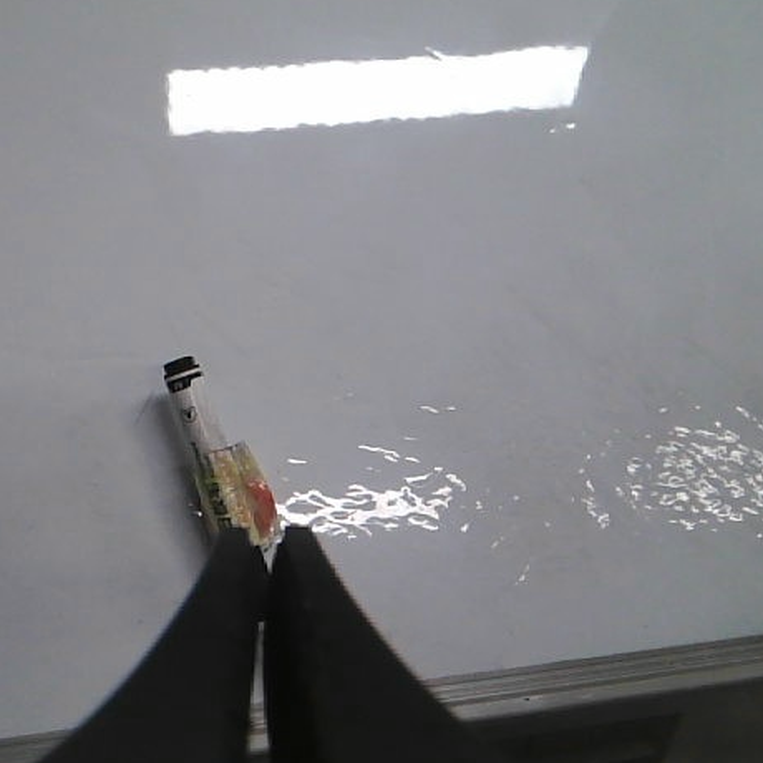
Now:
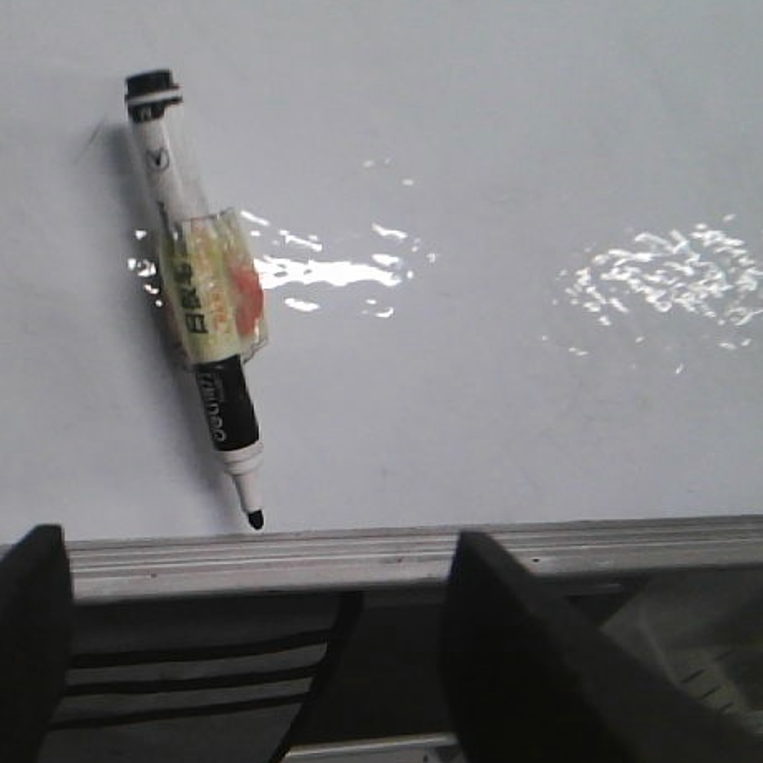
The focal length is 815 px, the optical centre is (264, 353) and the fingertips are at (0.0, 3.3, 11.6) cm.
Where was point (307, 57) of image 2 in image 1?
[285, 335]
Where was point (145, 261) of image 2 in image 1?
[188, 486]
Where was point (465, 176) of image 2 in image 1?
[411, 398]
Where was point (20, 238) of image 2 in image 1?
[100, 482]
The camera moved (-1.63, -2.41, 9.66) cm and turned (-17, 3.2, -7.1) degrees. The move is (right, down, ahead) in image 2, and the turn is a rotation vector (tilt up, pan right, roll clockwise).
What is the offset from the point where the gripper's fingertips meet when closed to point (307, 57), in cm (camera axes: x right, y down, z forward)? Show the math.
Same point in image 1: (285, 335)
Lens distortion: small
Corrected for the turn = (285, 335) rotated by (17, -3.2, 7.1) degrees = (257, 85)
Parallax in x = 257 - 307 = -50 px
Pixels from centre = 257 - 264 = -7 px
Depth = (focal length · move right - pixels from centre · move ahead) / parallax = (815 · (-1.63) - (-7) · 9.66) / (-50) = (-1328.45 - (-67.62)) / (-50) = -1260.83 / (-50) = 25.2 cm
Right of the camera = (x - centre x) · depth / focal length = (307 - 264) · 25.2 / 815 = 1.3 cm
Down from the camera = (y - centre y) · depth / focal length = (57 - 353) · 25.2 / 815 = -9.2 cm
From the fingertips = (right, down, depth) - fingertips = (1.3, -9.2, 25.2) - (0.0, 3.3, 11.6) = (1.3, -12.5, 13.6) cm
Between the fingers? no
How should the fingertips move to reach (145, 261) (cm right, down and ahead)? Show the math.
Same point in image 1: (188, 486)
Lens distortion: small
Corrected for the turn = (188, 486) rotated by (17, -3.2, 7.1) degrees = (141, 230)
Parallax in y = 230 - 261 = -31 px
Pixels from centre = 230 - 353 = -123 px
Depth = (focal length · move down - pixels from centre · move ahead) / parallax = (815 · (-2.41) - (-123) · 9.66) / (-31) = (-1964.15 - (-1188.18)) / (-31) = -775.97 / (-31) = 25.0 cm
Right of the camera = (x - centre x) · depth / focal length = (145 - 264) · 25.0 / 815 = -3.7 cm
Down from the camera = (y - centre y) · depth / focal length = (261 - 353) · 25.0 / 815 = -2.8 cm
From the fingertips = (right, down, depth) - fingertips = (-3.7, -2.8, 25.0) - (0.0, 3.3, 11.6) = (-3.7, -6.1, 13.4) cm
Between the fingers? no
